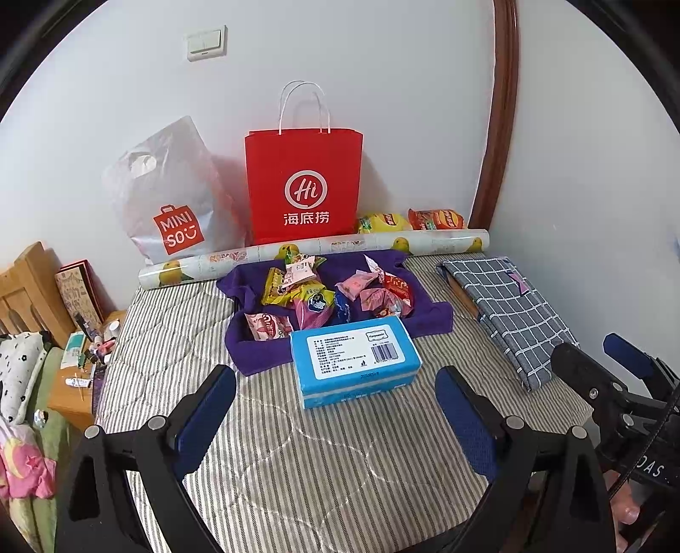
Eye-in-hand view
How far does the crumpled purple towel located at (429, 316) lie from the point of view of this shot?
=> around 41 cm
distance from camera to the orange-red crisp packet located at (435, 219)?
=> around 68 cm
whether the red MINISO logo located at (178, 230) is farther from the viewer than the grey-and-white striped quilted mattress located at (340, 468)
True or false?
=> true
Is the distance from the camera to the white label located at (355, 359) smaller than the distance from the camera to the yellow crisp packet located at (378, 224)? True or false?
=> true
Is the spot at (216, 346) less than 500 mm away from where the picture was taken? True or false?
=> true
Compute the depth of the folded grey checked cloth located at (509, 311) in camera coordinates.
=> around 44 cm
